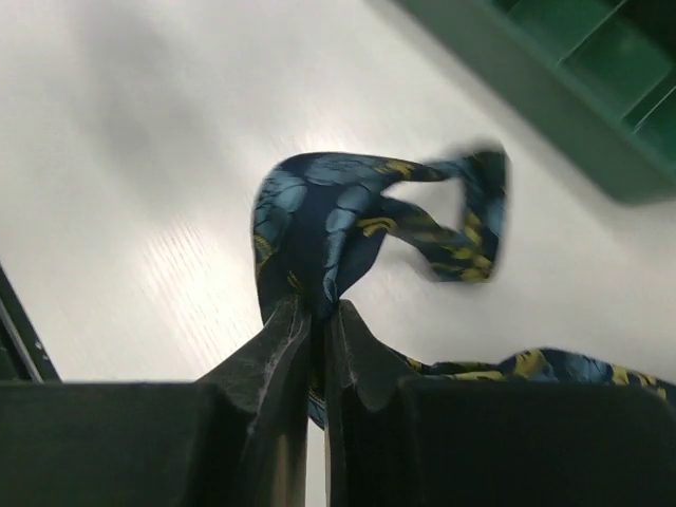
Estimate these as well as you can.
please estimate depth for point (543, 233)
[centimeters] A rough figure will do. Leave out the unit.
34
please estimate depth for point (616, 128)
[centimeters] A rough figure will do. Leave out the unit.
26
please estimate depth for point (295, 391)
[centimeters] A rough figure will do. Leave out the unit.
9
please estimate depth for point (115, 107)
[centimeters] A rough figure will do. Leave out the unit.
36
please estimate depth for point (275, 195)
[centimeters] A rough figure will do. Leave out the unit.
15
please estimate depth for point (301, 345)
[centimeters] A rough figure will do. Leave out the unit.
10
